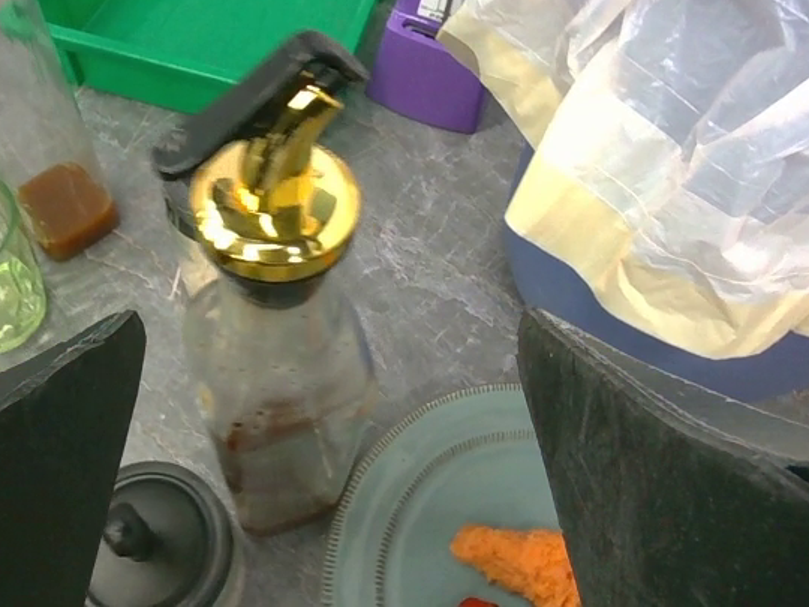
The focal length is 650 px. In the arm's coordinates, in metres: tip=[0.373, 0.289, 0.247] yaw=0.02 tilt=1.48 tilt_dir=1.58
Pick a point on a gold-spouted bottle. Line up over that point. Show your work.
Gold-spouted bottle: pixel (279, 337)
Going straight down, the gripper lands at: (319, 369)
Offset right in the picture ≈ -0.011 m
Offset up in the picture ≈ 0.002 m
Picture right, in the arm's axes = (cos(yaw), sin(yaw)) = (cos(0.02), sin(0.02)) = (1.000, 0.020)
Picture up, in the arm's axes = (-sin(yaw), cos(yaw)) = (-0.020, 1.000)
Move = offset right · picture right + offset up · picture up = -0.011 · (1.000, 0.020) + 0.002 · (-0.020, 1.000) = (-0.011, 0.002) m
Goal = tip + move = (0.373, 0.289) + (-0.011, 0.002) = (0.362, 0.291) m
Length of the move = √((-0.011)² + 0.002²) = 0.011 m
Lined up before moving (within 0.02 m)? 0.011 < 0.02, so yes
